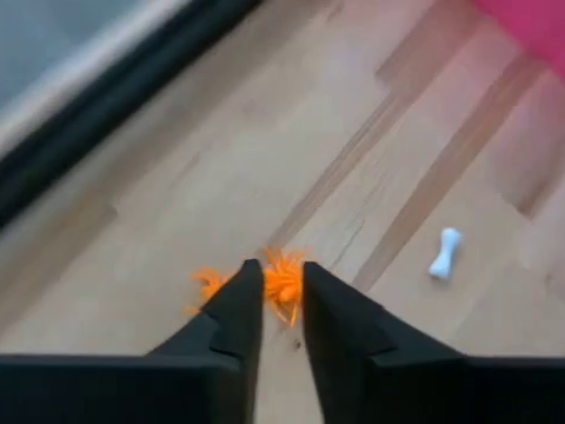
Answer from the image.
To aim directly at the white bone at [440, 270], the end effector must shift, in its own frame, down.
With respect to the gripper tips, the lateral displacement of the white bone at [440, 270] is 8.2 centimetres to the right.
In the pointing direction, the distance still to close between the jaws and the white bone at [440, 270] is 6.9 centimetres.
